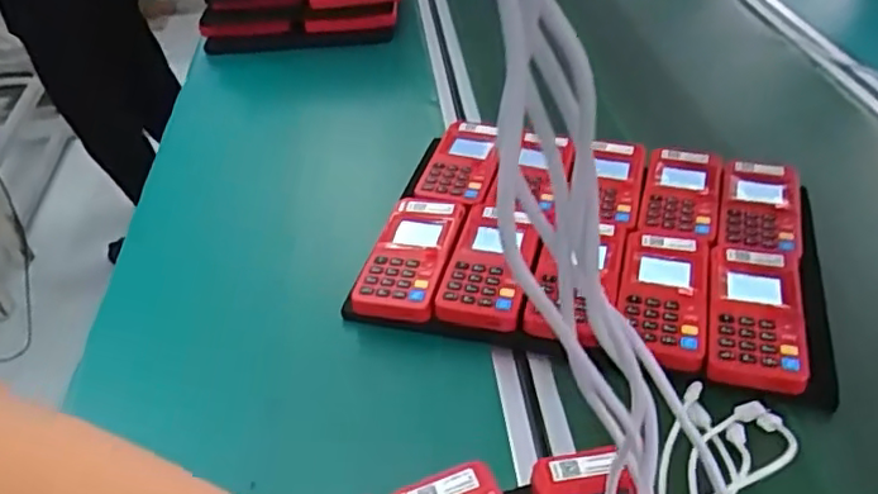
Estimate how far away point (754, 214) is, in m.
0.546
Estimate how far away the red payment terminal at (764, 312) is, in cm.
48.6
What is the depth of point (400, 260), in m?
0.555
